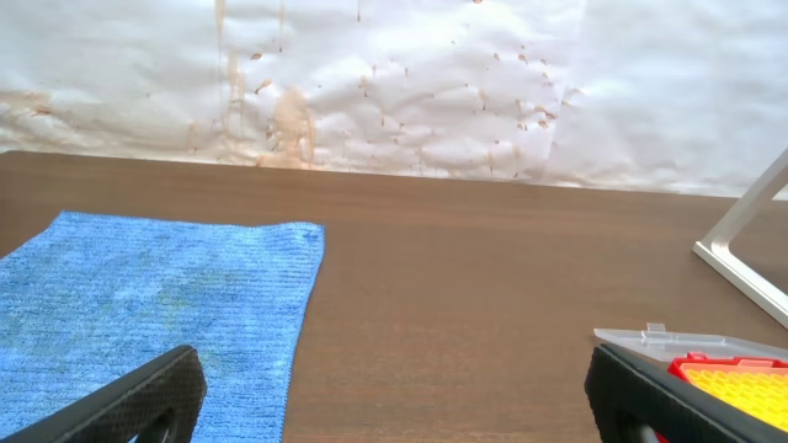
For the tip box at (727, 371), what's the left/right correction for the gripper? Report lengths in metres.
0.210 right
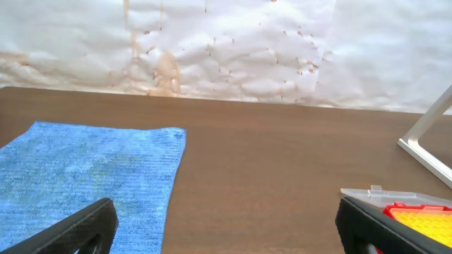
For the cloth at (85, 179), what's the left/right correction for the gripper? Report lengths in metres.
0.210 left
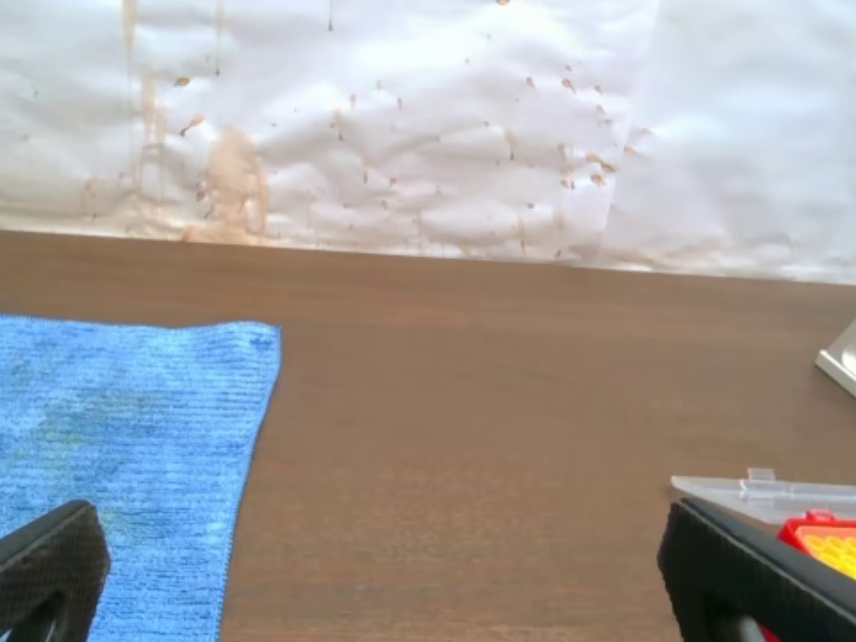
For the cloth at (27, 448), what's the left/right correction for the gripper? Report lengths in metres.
0.211 left
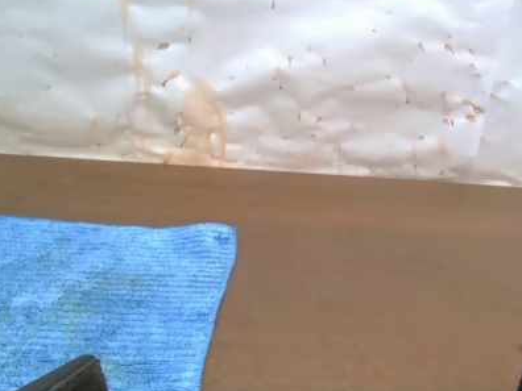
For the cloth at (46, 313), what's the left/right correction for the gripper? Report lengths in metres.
0.215 left
